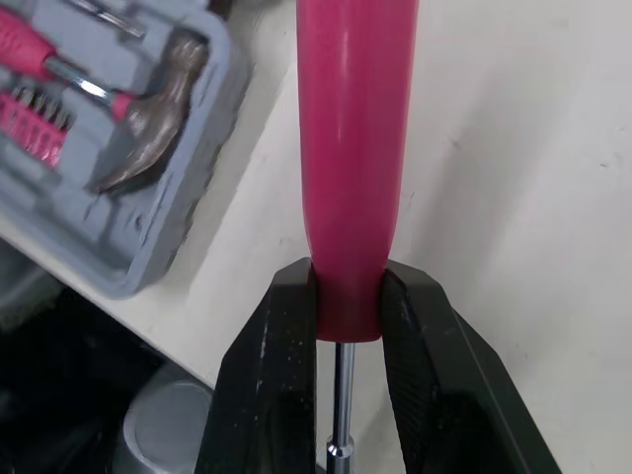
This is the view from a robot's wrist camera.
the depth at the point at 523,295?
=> approximately 13.2 cm
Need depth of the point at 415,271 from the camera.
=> approximately 8.7 cm
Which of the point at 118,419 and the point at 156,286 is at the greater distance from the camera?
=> the point at 118,419
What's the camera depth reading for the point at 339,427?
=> approximately 9.8 cm
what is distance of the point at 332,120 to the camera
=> approximately 7.4 cm
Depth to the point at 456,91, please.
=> approximately 13.2 cm
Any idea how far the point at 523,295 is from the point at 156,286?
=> approximately 15.6 cm
